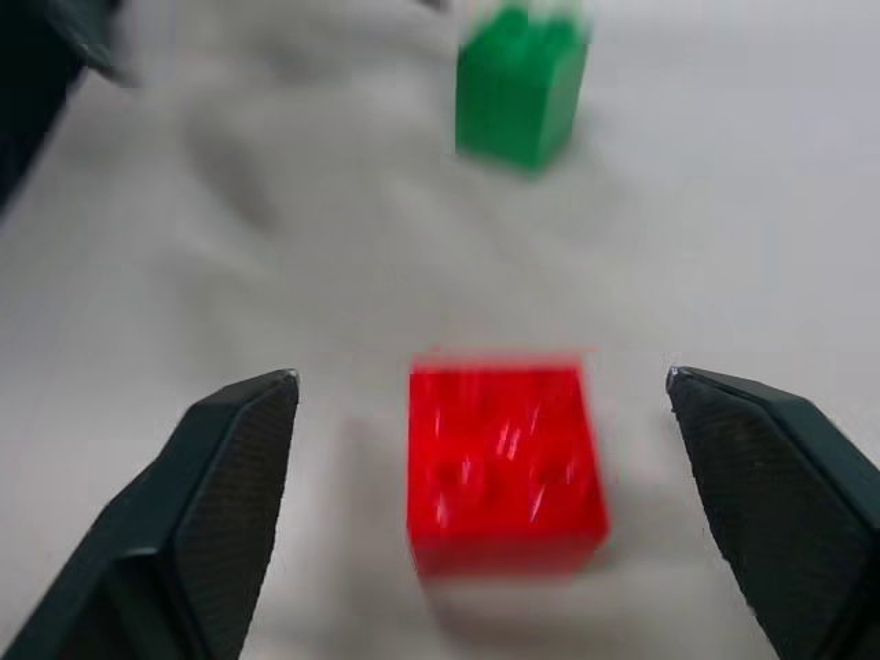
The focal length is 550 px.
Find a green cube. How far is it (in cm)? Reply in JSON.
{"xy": [520, 65], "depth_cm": 15.4}
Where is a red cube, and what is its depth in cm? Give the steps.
Location: (505, 501)
Edge pixels: (409, 468), (597, 468)
Apparent size = 597 - 409 = 188 px
True size ≈ 3.3 cm
Distance = focal length * true size / apparent size = 550 * 3.3 / 188 = 9.7 cm
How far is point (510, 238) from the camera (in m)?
0.164
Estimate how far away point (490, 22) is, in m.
0.166
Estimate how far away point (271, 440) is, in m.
0.086
